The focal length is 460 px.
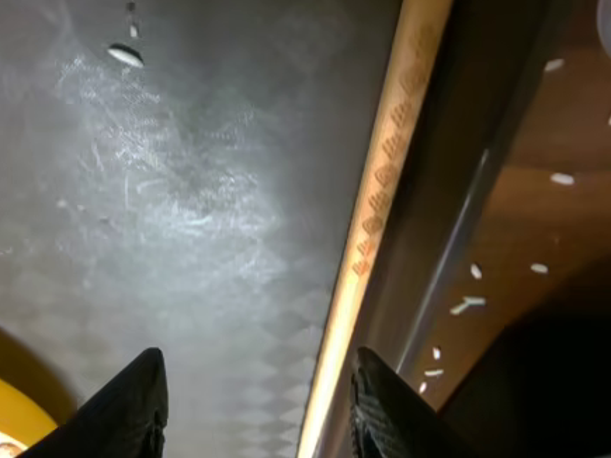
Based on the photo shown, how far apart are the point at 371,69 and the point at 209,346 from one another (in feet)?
0.326

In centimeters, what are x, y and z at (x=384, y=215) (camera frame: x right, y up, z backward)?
(1.9, 0.3, -11.5)

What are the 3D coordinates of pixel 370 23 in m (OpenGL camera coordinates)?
(0.012, 0.037, -0.084)

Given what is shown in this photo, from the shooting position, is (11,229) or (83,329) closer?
(11,229)

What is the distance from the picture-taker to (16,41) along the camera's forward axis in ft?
0.253

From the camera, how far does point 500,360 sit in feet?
0.513

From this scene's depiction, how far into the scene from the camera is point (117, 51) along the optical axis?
0.266 ft

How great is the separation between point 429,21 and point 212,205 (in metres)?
0.060

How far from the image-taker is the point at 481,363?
16.7 cm

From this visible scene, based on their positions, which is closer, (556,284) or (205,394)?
(556,284)

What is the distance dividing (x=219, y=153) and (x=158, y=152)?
14 mm

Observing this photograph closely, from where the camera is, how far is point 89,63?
8.2cm

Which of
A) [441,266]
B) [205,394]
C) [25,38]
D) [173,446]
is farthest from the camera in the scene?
[173,446]

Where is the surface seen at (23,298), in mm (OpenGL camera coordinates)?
(-81, -20, -123)

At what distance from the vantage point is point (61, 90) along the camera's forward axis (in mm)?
84

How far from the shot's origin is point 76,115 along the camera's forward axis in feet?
0.290

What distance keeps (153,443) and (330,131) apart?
0.071 meters

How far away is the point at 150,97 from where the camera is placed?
0.288 feet

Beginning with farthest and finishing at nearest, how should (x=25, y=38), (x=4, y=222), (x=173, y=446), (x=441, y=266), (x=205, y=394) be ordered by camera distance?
(x=173, y=446), (x=205, y=394), (x=441, y=266), (x=4, y=222), (x=25, y=38)

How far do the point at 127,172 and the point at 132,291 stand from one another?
0.041 m

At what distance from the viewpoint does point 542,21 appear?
0.088 metres

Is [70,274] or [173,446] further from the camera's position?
[173,446]
